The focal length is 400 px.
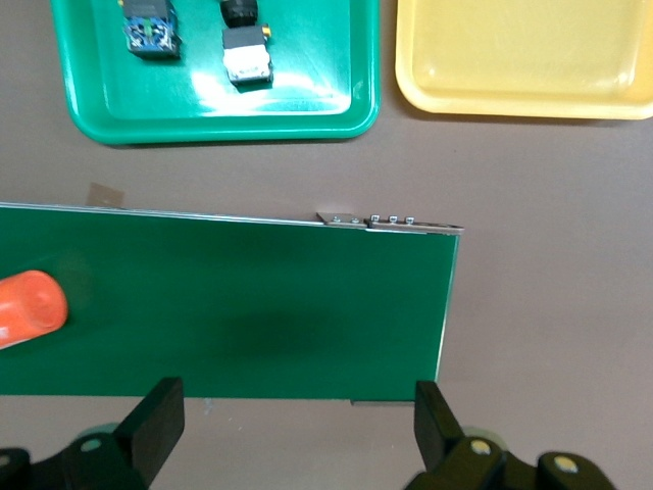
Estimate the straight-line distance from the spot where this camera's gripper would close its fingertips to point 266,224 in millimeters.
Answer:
160

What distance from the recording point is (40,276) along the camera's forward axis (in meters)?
0.286

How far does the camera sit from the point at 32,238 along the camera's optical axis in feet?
0.930

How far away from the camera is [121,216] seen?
287 millimetres

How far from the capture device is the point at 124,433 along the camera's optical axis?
0.113m

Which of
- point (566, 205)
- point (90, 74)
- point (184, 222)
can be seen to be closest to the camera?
point (184, 222)

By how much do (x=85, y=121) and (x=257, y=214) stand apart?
15.7 centimetres

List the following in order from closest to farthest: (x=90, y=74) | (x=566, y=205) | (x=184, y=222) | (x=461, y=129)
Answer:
(x=184, y=222)
(x=90, y=74)
(x=461, y=129)
(x=566, y=205)

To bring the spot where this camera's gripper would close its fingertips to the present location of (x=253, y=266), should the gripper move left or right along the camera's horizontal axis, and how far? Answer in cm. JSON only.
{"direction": "left", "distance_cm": 4.7}

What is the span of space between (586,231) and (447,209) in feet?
0.501

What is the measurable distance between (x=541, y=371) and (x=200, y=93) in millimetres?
450

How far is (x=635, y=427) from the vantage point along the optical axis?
463mm

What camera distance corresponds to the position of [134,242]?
0.292 metres

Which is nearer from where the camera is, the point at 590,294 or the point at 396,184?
the point at 396,184

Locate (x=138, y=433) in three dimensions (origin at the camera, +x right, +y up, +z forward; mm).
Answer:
(-56, -54, 114)

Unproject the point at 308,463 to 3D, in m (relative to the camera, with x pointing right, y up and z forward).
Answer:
(-0.022, -0.237, 0.429)

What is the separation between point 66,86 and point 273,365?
27.6cm

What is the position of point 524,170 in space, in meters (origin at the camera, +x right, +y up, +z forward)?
(0.192, 0.074, 0.384)

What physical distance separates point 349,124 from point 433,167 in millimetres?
94

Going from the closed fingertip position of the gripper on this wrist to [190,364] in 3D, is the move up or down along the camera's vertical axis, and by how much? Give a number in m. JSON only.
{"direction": "down", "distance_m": 0.035}

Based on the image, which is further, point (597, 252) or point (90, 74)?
point (597, 252)

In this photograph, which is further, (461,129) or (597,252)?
(597,252)

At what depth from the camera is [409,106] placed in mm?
361

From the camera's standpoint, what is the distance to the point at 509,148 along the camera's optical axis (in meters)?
0.378

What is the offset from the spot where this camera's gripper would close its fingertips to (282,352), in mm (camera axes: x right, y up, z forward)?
(-27, -27, 158)

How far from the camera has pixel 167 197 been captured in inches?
14.03

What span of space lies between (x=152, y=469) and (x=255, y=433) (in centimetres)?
31.9
